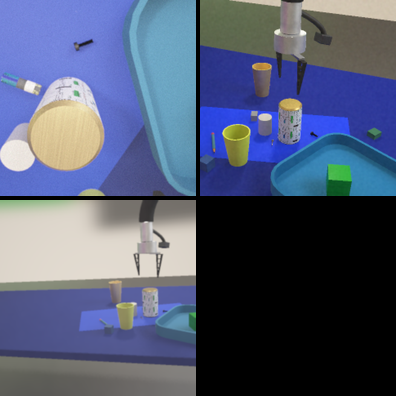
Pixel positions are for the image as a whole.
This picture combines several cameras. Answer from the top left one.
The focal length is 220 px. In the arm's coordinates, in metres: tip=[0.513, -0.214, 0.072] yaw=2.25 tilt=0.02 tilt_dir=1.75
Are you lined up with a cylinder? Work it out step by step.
Cylinder: pixel (17, 150)
Where the gripper would land: (64, 147)
Error right in the picture ≈ -0.059 m
Error up in the picture ≈ -0.038 m
Picture right, in the arm's axes = (cos(yaw), sin(yaw)) = (cos(2.25), sin(2.25)) = (-0.628, 0.778)
Picture up, in the arm's axes = (-sin(yaw), cos(yaw)) = (-0.778, -0.628)
Move = error right * picture right + error up * picture up = -0.059 * (-0.628, 0.778) + (-0.038) * (-0.778, -0.628) = (0.067, -0.022) m
Goal = tip + move = (0.513, -0.214) + (0.067, -0.022) = (0.580, -0.236) m
Distance to move = sqrt(0.067^2 + (-0.022)^2) = 0.071 m
Lined up (within 0.02 m)? 0.071 >= 0.02, so no
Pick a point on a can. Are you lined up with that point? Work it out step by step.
Can: pixel (66, 126)
Where the gripper would land: (64, 147)
Error right in the picture ≈ 0.001 m
Error up in the picture ≈ 0.019 m
Picture right, in the arm's axes = (cos(yaw), sin(yaw)) = (cos(2.25), sin(2.25)) = (-0.628, 0.778)
Picture up, in the arm's axes = (-sin(yaw), cos(yaw)) = (-0.778, -0.628)
Move = error right * picture right + error up * picture up = 0.001 * (-0.628, 0.778) + 0.019 * (-0.778, -0.628) = (-0.015, -0.011) m
Goal = tip + move = (0.513, -0.214) + (-0.015, -0.011) = (0.498, -0.225) m
Distance to move = sqrt((-0.015)^2 + (-0.011)^2) = 0.019 m
Lined up (within 0.02 m)? 0.019 < 0.02, so yes
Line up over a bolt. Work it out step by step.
Bolt: pixel (82, 44)
Where the gripper would land: (64, 147)
Error right in the picture ≈ 0.019 m
Error up in the picture ≈ 0.084 m
Picture right, in the arm's axes = (cos(yaw), sin(yaw)) = (cos(2.25), sin(2.25)) = (-0.628, 0.778)
Picture up, in the arm's axes = (-sin(yaw), cos(yaw)) = (-0.778, -0.628)
Move = error right * picture right + error up * picture up = 0.019 * (-0.628, 0.778) + 0.084 * (-0.778, -0.628) = (-0.077, -0.038) m
Goal = tip + move = (0.513, -0.214) + (-0.077, -0.038) = (0.436, -0.252) m
Distance to move = sqrt((-0.077)^2 + (-0.038)^2) = 0.086 m
Already lined up (within 0.02 m)? 0.086 >= 0.02, so no
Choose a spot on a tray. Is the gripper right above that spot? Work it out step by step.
Tray: pixel (186, 78)
Where the gripper would land: (64, 147)
Error right in the picture ≈ 0.160 m
Error up in the picture ≈ 0.039 m
Picture right, in the arm's axes = (cos(yaw), sin(yaw)) = (cos(2.25), sin(2.25)) = (-0.628, 0.778)
Picture up, in the arm's axes = (-sin(yaw), cos(yaw)) = (-0.778, -0.628)
Move = error right * picture right + error up * picture up = 0.160 * (-0.628, 0.778) + 0.039 * (-0.778, -0.628) = (-0.131, 0.100) m
Goal = tip + move = (0.513, -0.214) + (-0.131, 0.100) = (0.382, -0.114) m
Distance to move = sqrt((-0.131)^2 + 0.100^2) = 0.165 m
Lined up (within 0.02 m)? 0.165 >= 0.02, so no
